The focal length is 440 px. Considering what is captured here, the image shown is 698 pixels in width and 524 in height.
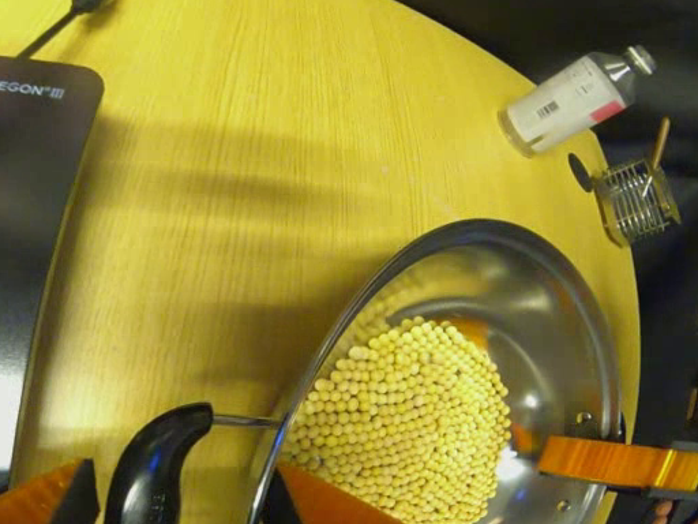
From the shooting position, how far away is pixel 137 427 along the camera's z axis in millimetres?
149

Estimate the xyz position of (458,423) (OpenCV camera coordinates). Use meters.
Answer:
(0.071, 0.102, 0.236)

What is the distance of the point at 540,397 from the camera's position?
26.2 centimetres

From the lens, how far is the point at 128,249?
17.1 cm

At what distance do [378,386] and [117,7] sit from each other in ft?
0.990

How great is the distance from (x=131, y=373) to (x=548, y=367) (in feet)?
0.807

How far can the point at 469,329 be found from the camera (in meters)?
0.251

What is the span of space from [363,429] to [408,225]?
0.444 ft

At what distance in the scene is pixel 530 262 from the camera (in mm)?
216

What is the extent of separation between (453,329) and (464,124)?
0.673 feet

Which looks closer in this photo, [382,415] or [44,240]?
[44,240]

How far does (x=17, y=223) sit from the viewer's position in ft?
0.360

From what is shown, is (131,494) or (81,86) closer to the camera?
(131,494)

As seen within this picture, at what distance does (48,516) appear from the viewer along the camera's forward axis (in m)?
0.074

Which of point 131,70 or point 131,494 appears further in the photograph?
point 131,70

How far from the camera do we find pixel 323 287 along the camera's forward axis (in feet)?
0.721

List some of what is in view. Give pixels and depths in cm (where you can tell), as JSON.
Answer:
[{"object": "steel pot", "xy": [517, 309], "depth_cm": 24.6}, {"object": "wire basket", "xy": [630, 197]}, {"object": "small bottle", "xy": [571, 97]}]

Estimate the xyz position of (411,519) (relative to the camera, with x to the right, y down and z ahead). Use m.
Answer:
(0.048, 0.154, 0.203)
